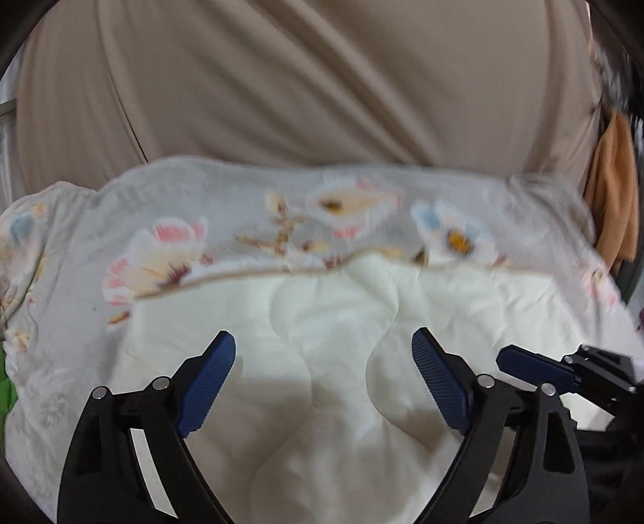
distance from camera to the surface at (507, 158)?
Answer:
Somewhere near 476 mm.
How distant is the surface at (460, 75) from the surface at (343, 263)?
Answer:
Around 436 mm.
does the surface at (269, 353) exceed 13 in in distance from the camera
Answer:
No
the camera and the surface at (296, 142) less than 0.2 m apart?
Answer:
No
